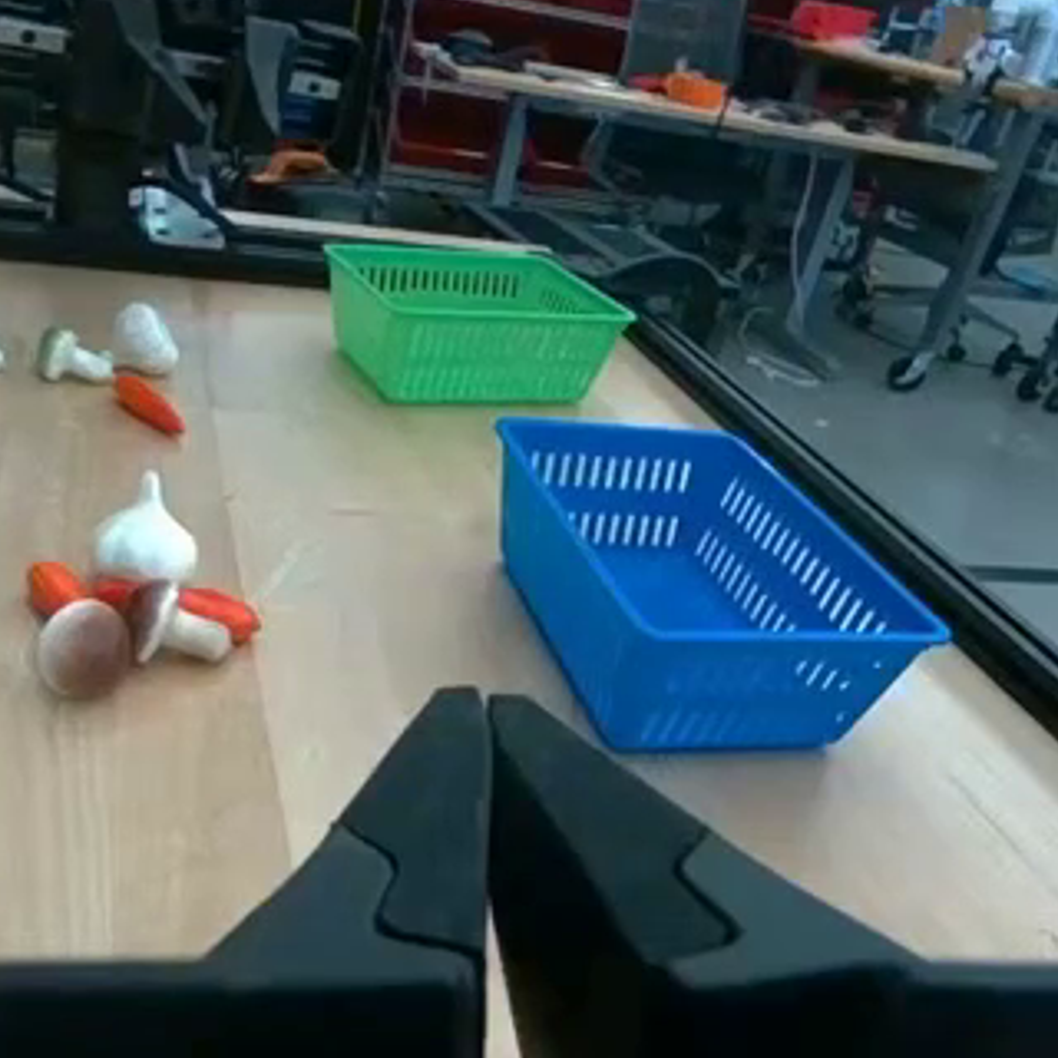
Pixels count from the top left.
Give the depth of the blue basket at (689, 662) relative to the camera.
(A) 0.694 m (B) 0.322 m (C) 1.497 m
B
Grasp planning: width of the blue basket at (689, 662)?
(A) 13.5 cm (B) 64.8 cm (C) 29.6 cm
A
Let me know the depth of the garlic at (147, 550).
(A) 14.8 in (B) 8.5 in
A
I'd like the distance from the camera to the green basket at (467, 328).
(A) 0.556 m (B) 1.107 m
A
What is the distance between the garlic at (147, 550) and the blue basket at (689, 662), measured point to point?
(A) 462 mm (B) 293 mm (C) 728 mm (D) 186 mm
D
